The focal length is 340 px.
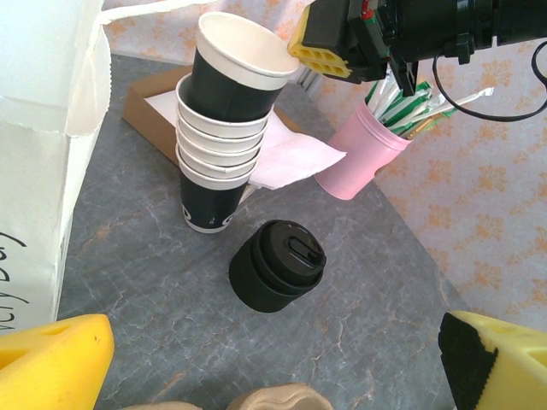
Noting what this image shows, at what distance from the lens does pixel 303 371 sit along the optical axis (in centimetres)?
37.5

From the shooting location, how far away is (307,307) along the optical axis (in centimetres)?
43.2

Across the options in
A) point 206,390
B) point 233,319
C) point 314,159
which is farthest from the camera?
point 314,159

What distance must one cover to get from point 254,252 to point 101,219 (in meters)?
0.172

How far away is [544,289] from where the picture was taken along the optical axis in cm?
58.6

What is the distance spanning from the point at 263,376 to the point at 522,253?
0.537 m

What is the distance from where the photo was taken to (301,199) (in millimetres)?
565

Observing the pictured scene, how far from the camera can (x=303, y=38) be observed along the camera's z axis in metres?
0.259

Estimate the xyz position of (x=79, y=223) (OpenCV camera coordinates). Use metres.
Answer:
(-0.200, 0.019, 0.353)

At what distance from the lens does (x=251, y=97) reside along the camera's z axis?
268 millimetres

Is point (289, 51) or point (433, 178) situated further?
point (433, 178)

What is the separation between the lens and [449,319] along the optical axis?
0.286 feet

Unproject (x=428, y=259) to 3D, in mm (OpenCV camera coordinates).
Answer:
(309, 104, 649)

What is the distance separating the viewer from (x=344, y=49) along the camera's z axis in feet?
0.804

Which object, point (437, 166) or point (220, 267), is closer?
point (220, 267)

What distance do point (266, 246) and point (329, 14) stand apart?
217mm

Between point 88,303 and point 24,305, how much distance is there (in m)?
0.184

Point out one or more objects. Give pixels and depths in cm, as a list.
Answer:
- white paper bag (43, 145): 8.3 cm
- sip lid (278, 266): 34.1 cm
